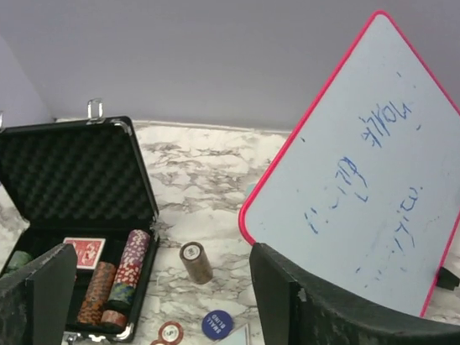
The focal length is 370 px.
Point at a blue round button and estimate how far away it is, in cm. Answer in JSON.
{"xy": [218, 323], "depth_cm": 55.4}
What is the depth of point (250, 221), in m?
0.373
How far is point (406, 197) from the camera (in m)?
0.488
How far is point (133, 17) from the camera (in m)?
0.741
